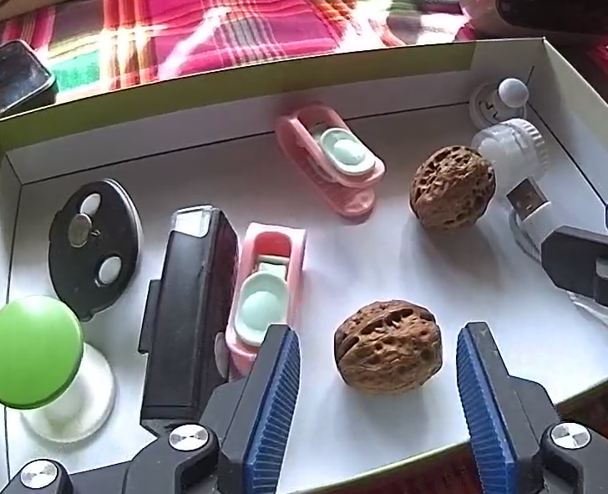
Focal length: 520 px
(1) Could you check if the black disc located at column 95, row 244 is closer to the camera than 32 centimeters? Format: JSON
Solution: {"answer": true}
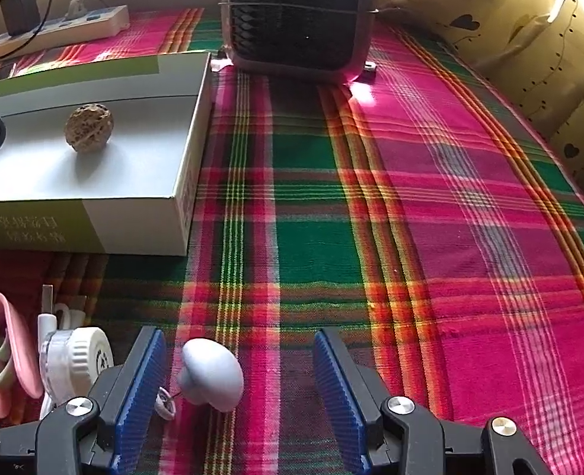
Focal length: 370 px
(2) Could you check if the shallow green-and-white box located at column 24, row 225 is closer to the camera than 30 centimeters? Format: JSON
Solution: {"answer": true}
